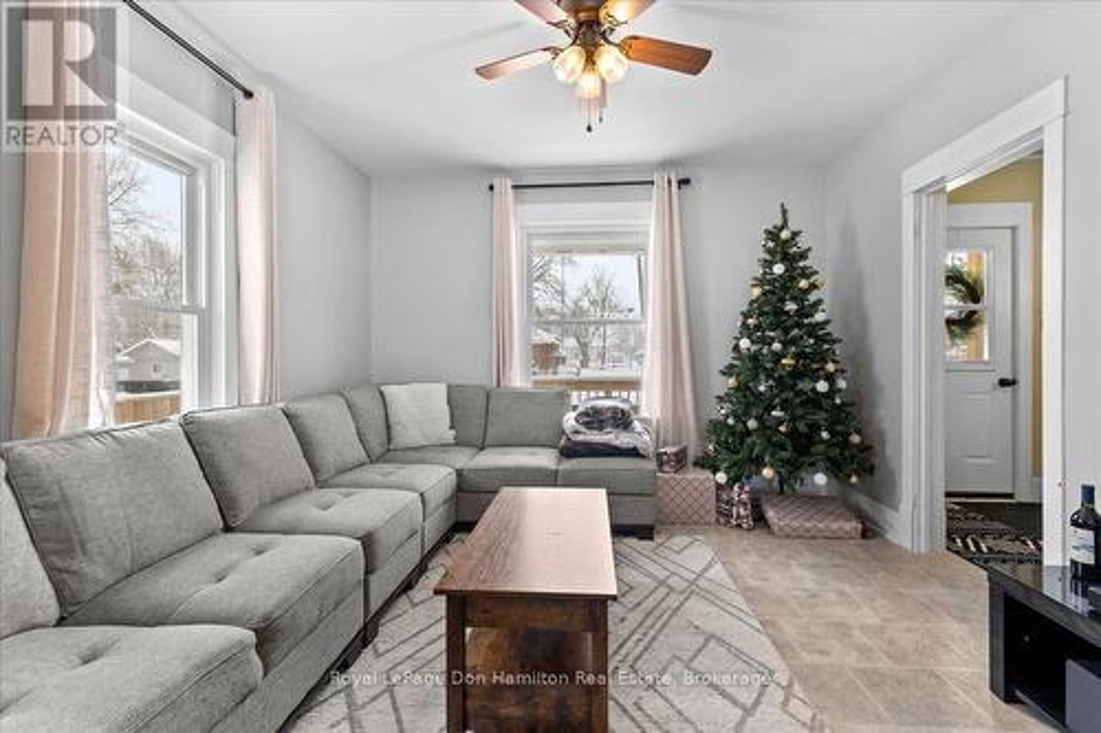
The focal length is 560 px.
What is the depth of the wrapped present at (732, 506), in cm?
388.5
